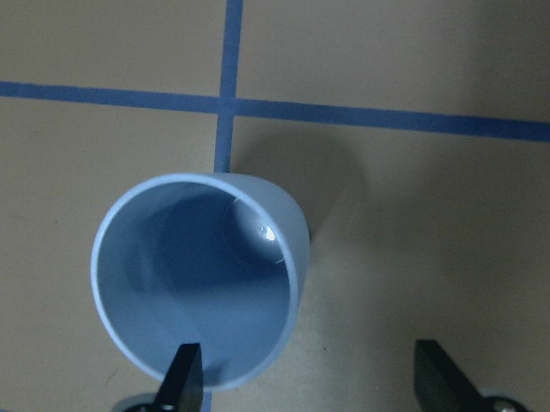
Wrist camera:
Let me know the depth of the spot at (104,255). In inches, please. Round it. 6 in
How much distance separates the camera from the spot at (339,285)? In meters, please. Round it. 0.24 m
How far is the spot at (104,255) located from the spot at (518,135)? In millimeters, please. 208 mm
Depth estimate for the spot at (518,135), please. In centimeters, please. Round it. 21 cm
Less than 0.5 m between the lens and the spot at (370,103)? Yes
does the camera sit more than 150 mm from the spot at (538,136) Yes
